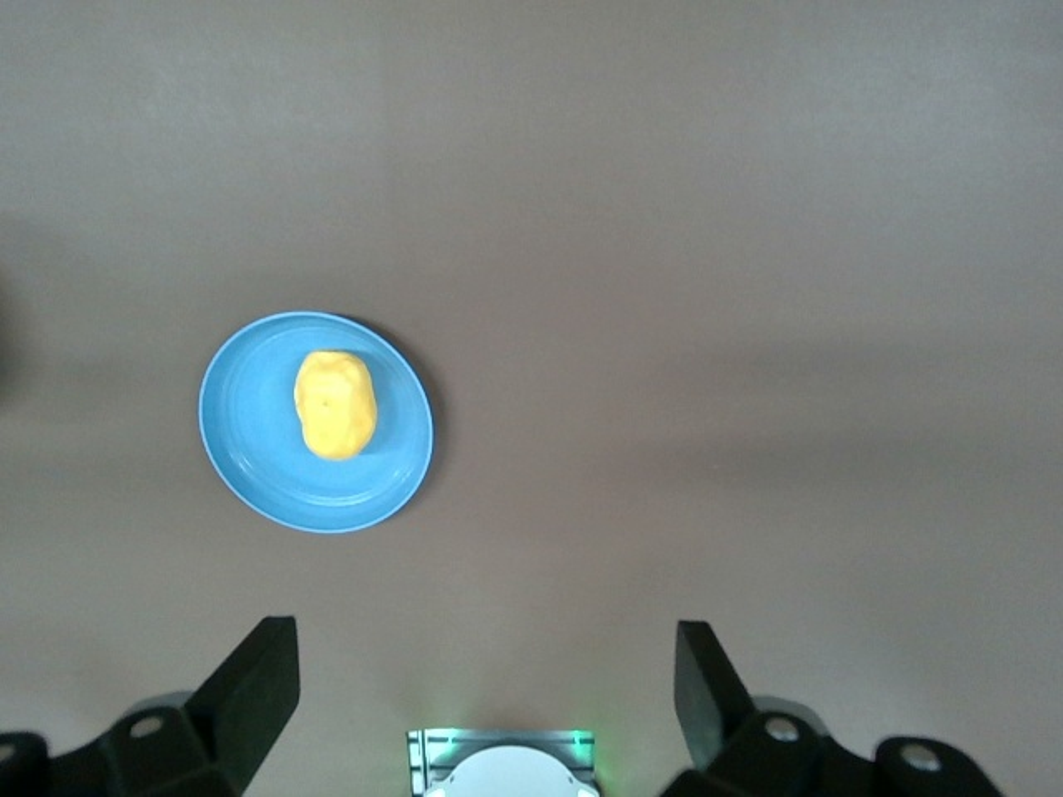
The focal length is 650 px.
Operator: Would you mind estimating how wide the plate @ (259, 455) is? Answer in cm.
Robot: 20.0 cm
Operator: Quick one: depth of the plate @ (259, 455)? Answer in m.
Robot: 0.570 m
